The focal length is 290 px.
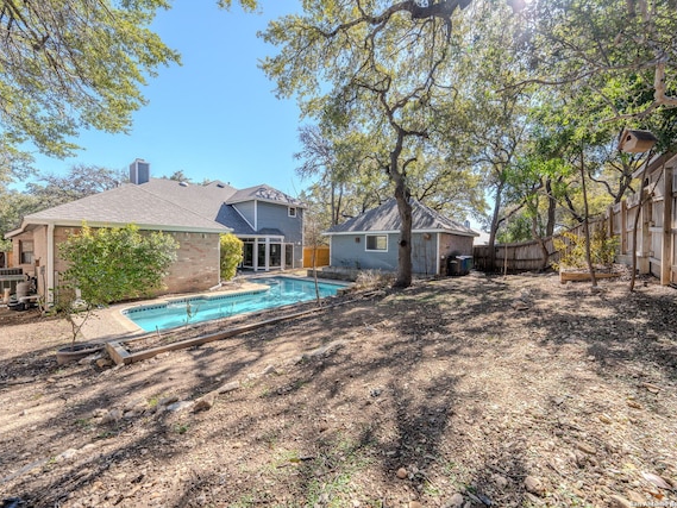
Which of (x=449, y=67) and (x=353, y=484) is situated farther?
(x=449, y=67)

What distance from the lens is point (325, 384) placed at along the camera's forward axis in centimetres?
318

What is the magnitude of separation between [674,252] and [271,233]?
1792 centimetres

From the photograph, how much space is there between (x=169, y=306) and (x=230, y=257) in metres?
4.29

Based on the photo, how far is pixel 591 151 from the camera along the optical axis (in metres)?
13.1

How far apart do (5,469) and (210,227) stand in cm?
1059

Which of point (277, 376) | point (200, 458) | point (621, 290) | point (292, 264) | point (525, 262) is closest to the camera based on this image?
point (200, 458)

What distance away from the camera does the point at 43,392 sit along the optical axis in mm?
4099

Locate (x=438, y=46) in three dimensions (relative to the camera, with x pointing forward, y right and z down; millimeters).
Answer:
(9002, 3144, -6463)

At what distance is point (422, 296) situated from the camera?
27.1ft

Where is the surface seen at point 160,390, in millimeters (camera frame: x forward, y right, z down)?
(3672, -2167, 1672)

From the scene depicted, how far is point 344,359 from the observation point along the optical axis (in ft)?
12.6

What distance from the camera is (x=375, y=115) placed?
1082 cm

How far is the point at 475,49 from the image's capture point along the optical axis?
20.1 feet

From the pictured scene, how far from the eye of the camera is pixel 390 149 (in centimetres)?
1170

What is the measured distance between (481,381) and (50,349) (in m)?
7.76

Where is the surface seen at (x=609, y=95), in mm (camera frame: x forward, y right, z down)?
(5574, 5403, -3143)

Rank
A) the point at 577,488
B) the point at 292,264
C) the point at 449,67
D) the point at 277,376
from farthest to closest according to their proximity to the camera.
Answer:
the point at 292,264
the point at 449,67
the point at 277,376
the point at 577,488

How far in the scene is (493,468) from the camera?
1.73 metres

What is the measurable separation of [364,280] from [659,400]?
9.55 m

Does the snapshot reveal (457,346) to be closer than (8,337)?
Yes

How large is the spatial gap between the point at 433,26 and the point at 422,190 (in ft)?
48.1

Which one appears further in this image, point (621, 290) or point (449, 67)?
point (449, 67)
